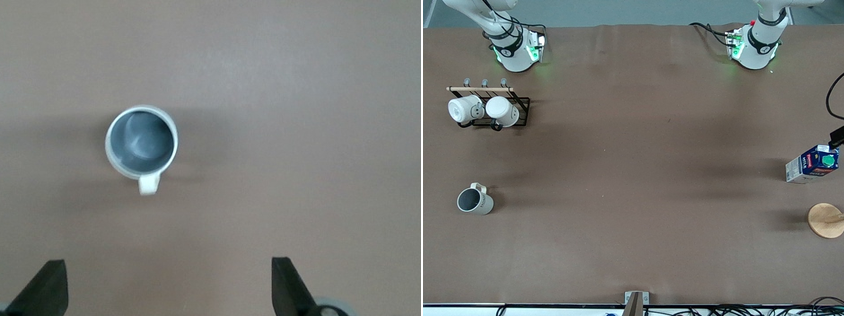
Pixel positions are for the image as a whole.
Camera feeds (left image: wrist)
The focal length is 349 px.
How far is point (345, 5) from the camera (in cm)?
48.6
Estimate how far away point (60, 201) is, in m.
0.51
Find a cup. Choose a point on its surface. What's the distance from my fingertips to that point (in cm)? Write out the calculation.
Where the fingertips would meet: at (169, 264), depth ≈ 16.4 cm
Cup: at (142, 139), depth ≈ 48.9 cm
Forward = object depth − fingertip depth = 48.9 − 16.4 = 32.5 cm
Right of the fingertips ≈ -6.0 cm
Down from the fingertips ≈ -5.7 cm
Straight-line distance = √(forward² + right² + down²) = √(32.5² + (-6.0)² + (-5.7)²) = 33.5 cm
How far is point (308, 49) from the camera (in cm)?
49.3
